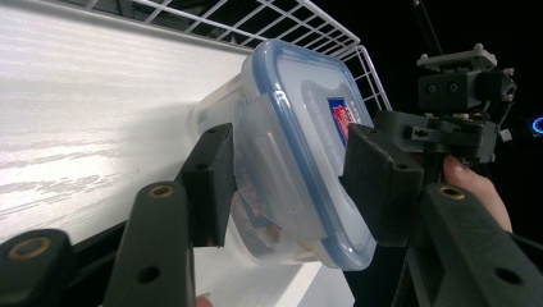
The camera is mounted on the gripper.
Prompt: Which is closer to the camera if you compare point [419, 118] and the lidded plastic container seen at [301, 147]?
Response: the lidded plastic container seen at [301, 147]

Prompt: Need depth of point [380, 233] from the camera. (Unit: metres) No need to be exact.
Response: Its depth is about 0.08 metres.

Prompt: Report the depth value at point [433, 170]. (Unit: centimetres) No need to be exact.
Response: I'd estimate 20 centimetres.

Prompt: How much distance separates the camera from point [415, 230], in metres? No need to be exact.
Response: 0.07 metres from the camera.

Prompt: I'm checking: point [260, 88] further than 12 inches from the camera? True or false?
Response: False.

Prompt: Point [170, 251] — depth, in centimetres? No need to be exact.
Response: 5 centimetres or so.

